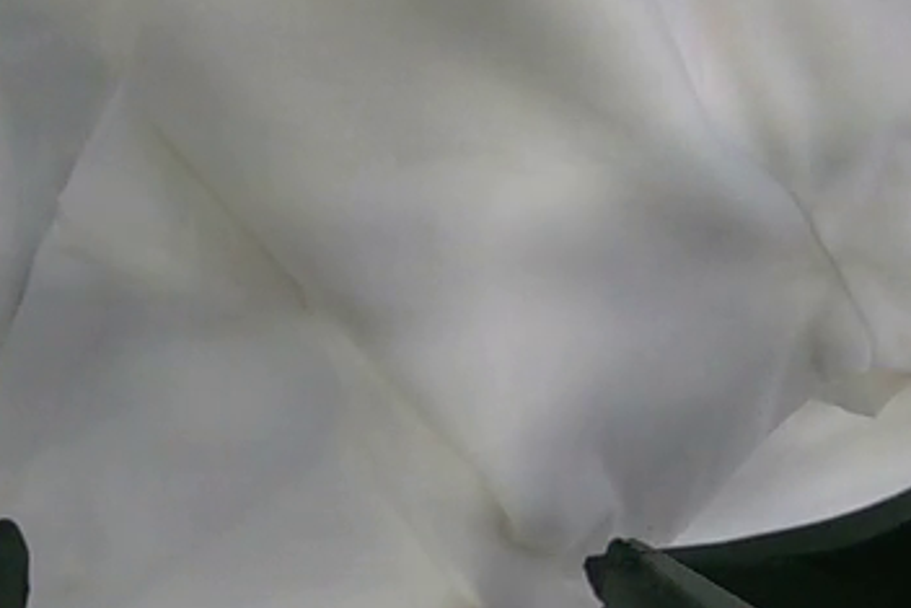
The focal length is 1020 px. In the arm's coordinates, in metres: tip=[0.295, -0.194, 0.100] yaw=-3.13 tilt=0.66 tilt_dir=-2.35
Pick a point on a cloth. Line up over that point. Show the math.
Cloth: pixel (373, 210)
Going straight down, the gripper lands at: (129, 366)
Gap right in the picture ~ 0.058 m
Gap up in the picture ~ 0.029 m
Picture right, in the arm's axes = (cos(yaw), sin(yaw)) = (cos(-3.13), sin(-3.13)) = (-1.000, -0.012)
Picture up, in the arm's axes = (-sin(yaw), cos(yaw)) = (0.012, -1.000)
Move = gap right * picture right + gap up * picture up = 0.058 * (-1.000, -0.012) + 0.029 * (0.012, -1.000) = (-0.058, -0.030) m
Goal = tip + move = (0.295, -0.194) + (-0.058, -0.030) = (0.237, -0.224) m
Length of the move = sqrt((-0.058)**2 + (-0.030)**2) = 0.065 m
Lined up before the move (within 0.02 m)? 0.065 >= 0.02, so no
